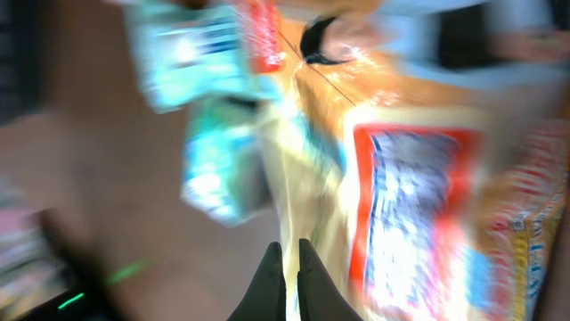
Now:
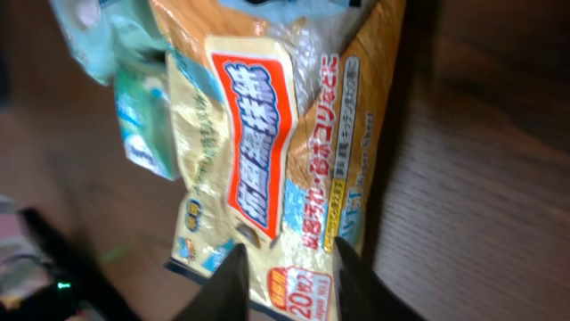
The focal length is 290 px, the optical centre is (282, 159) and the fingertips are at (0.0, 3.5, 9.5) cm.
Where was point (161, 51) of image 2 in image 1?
[251, 100]
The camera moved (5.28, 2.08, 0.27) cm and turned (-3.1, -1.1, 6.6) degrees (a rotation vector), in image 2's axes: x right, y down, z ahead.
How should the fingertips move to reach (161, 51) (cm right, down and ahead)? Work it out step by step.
Same point in image 1: (251, 100)
Lens distortion: small
Without the rotation = (251, 100) rotated by (3.1, 1.1, -6.6) degrees = (249, 87)
Parallax in x = 249 - 161 = 88 px
Pixels from centre = 249 - 282 = -33 px
Depth = (focal length * move right - pixels from centre * move ahead) / parallax = (290 * 5.28 - (-33) * 0.27) / 88 = (1531.2 - (-8.91)) / 88 = 1540.11 / 88 = 17.5 cm
Right of the camera = (x - centre x) * depth / focal length = (161 - 282) * 17.5 / 290 = -7.3 cm
Down from the camera = (y - centre y) * depth / focal length = (51 - 159) * 17.5 / 290 = -6.5 cm
Offset = (right, down, depth) - fingertips = (-7.3, -6.5, 17.5) - (0.0, 3.5, 9.5) = (-7.3, -10.0, 8.0) cm
Between the fingers? no
